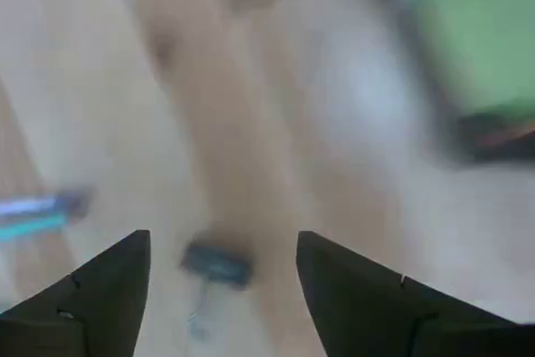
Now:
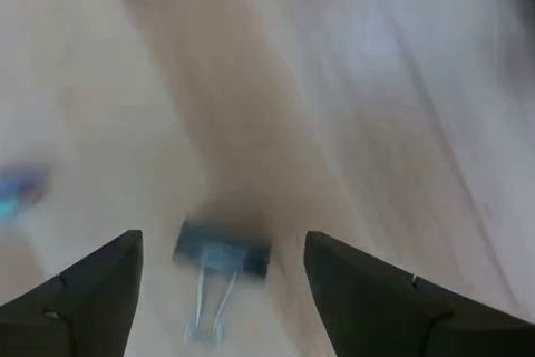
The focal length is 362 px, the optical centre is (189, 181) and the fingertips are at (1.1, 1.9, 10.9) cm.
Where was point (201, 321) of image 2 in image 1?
[197, 322]
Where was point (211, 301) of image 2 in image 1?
[206, 306]
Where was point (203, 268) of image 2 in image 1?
[201, 279]
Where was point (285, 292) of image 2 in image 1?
[262, 302]
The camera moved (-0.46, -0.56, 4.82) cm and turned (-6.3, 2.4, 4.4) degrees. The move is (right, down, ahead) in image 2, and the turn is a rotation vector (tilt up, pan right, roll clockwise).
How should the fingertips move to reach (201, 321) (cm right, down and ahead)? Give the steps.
Match in image 1: (197, 322)
Lens distortion: small
Without the rotation = (197, 322) rotated by (6.3, -2.4, -4.4) degrees = (191, 277)
Disparity in y = 277 - 321 = -44 px
Pixels from centre = 277 - 181 = 96 px
Depth = (focal length * move down - pixels from centre * move ahead) / disparity = (362 * (-0.56) - 96 * 4.82) / (-44) = (-202.72 - 462.72) / (-44) = -665.44 / (-44) = 15.1 cm
Right of the camera = (x - centre x) * depth / focal length = (201 - 189) * 15.1 / 362 = 0.5 cm
Down from the camera = (y - centre y) * depth / focal length = (321 - 181) * 15.1 / 362 = 5.8 cm
Offset = (right, down, depth) - fingertips = (0.5, 5.8, 15.1) - (1.1, 1.9, 10.9) = (-0.6, 3.9, 4.2) cm
If I closed now, would that point be between the fingertips? no
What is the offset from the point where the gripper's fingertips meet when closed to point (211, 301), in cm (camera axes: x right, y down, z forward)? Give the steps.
Match in image 1: (206, 306)
Lens distortion: small
Without the rotation = (206, 306) rotated by (6.3, -2.4, -4.4) degrees = (198, 262)
Disparity in y = 262 - 301 = -39 px
Pixels from centre = 262 - 181 = 81 px
Depth = (focal length * move down - pixels from centre * move ahead) / disparity = (362 * (-0.56) - 81 * 4.82) / (-39) = (-202.72 - 390.42) / (-39) = -593.14 / (-39) = 15.2 cm
Right of the camera = (x - centre x) * depth / focal length = (211 - 189) * 15.2 / 362 = 0.9 cm
Down from the camera = (y - centre y) * depth / focal length = (301 - 181) * 15.2 / 362 = 5.0 cm
Offset = (right, down, depth) - fingertips = (0.9, 5.0, 15.2) - (1.1, 1.9, 10.9) = (-0.2, 3.1, 4.3) cm
If I closed now, would that point be between the fingertips? no
